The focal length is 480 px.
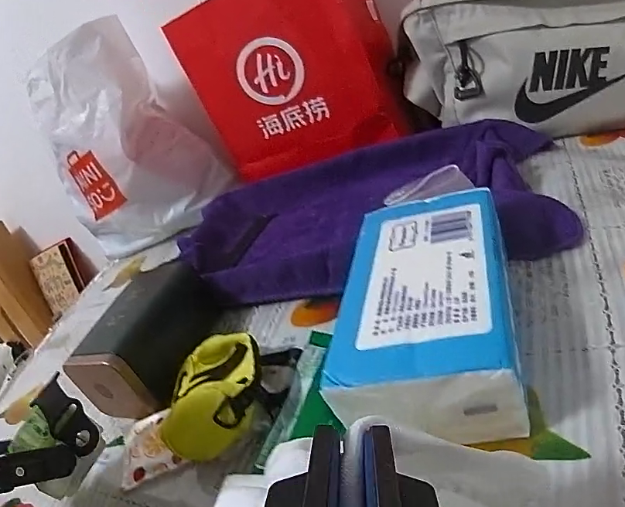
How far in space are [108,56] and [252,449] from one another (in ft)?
1.683

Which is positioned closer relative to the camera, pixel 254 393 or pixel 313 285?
pixel 254 393

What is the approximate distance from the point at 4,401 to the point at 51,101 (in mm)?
390

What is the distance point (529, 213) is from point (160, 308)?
284 millimetres

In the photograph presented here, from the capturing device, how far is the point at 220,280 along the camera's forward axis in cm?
40.2

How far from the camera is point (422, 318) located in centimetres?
21.7

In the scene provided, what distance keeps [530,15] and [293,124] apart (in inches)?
11.89

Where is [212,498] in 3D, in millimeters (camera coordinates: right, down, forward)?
(-61, 141, 248)

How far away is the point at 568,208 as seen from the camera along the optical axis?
1.045 feet

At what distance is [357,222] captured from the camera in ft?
1.483

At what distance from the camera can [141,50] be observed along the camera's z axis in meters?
0.693

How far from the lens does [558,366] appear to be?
0.739 ft

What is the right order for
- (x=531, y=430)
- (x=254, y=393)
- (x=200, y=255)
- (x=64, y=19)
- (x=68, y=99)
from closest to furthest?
1. (x=531, y=430)
2. (x=254, y=393)
3. (x=200, y=255)
4. (x=68, y=99)
5. (x=64, y=19)

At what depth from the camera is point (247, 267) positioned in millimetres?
390

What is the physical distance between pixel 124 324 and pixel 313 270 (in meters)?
0.153

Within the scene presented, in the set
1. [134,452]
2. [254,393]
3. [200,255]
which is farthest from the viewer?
[200,255]

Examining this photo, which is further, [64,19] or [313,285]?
[64,19]

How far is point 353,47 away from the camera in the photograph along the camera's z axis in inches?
19.44

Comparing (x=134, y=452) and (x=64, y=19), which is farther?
(x=64, y=19)

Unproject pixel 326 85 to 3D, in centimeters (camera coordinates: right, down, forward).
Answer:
(1.3, -19.4, 52.6)

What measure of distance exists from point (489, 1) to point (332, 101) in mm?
212

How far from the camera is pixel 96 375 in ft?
1.077

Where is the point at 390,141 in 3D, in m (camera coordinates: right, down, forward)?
(0.084, -0.126, 0.517)
